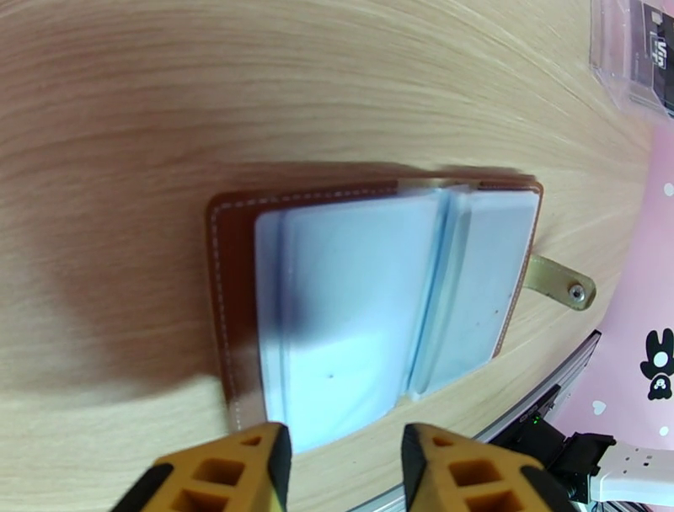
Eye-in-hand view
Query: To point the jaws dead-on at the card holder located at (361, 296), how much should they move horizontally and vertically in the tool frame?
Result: You'd move 0.004 m right and 0.030 m up.
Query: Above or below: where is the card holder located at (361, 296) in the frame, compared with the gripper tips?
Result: In the frame, the card holder located at (361, 296) is above the gripper tips.
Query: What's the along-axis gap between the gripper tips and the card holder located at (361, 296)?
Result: 0.028 m ahead.
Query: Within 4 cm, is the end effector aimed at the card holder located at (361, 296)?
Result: Yes.
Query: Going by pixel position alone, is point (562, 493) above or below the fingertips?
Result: Point (562, 493) appears below the fingertips in the image.
